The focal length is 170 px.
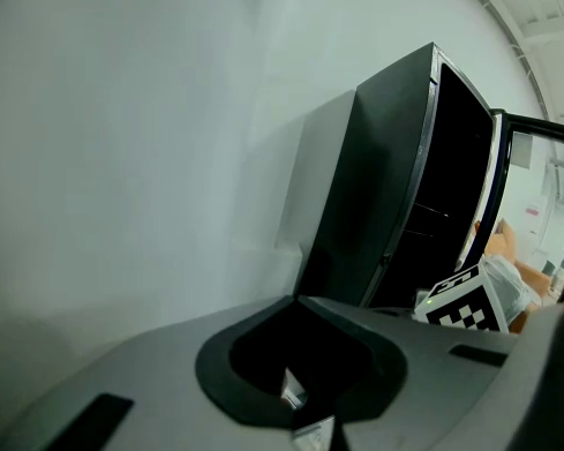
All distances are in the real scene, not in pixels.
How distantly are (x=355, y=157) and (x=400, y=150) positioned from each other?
18.5cm

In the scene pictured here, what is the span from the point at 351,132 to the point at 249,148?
35.2cm

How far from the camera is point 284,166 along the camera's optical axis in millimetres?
512

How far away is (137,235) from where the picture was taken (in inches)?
18.53

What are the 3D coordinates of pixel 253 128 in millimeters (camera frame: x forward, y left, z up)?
(455, 86, 278)

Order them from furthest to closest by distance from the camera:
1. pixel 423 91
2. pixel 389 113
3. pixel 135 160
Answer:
pixel 135 160 → pixel 389 113 → pixel 423 91

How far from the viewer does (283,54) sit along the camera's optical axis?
0.388 m

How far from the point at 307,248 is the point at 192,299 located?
489 millimetres

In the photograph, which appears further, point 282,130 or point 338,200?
point 338,200

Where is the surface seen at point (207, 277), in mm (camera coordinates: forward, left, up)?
(577, 260, -182)

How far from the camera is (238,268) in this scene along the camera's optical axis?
1.948 ft

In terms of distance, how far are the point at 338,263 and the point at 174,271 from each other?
1.764ft

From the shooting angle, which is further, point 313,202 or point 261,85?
point 313,202

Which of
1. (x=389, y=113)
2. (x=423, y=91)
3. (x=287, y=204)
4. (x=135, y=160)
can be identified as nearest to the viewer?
(x=423, y=91)

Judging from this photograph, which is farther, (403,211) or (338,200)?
(338,200)

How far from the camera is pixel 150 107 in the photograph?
35.6 cm

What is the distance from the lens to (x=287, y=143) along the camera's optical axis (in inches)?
19.28

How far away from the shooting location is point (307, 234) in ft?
2.262

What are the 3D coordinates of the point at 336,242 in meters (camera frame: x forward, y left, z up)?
(0.540, -0.172, -0.057)

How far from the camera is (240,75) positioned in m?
0.381

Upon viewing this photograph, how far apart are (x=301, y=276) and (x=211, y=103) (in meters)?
0.727

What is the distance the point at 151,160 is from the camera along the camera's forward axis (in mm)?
411

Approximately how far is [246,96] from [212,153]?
0.616 feet
